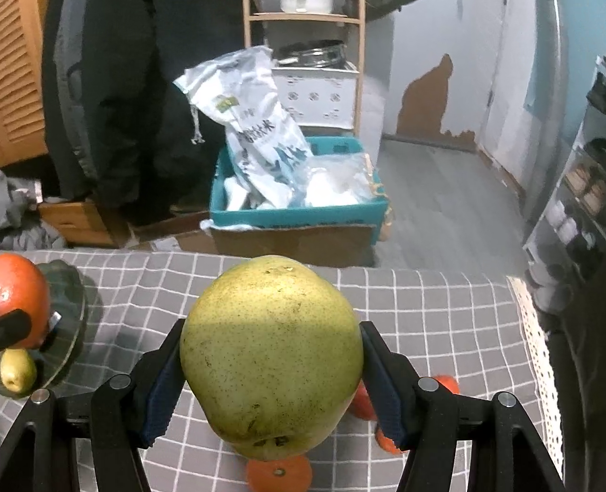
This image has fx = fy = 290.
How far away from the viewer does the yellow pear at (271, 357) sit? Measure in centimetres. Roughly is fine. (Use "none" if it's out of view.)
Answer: 7 centimetres.
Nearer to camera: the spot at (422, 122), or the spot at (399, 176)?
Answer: The spot at (399, 176).
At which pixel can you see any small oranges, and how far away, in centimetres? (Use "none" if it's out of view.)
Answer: (279, 477), 19 centimetres
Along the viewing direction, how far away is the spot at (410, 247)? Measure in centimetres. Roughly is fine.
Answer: 98 centimetres.
